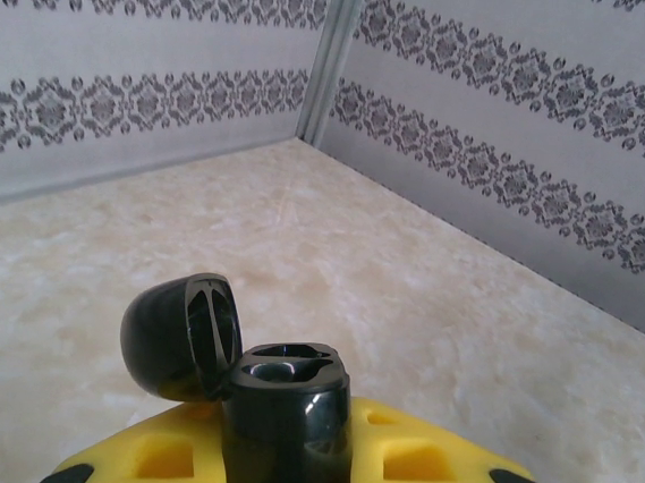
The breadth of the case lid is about 1.9 cm.
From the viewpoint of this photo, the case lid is 6.5 cm away.
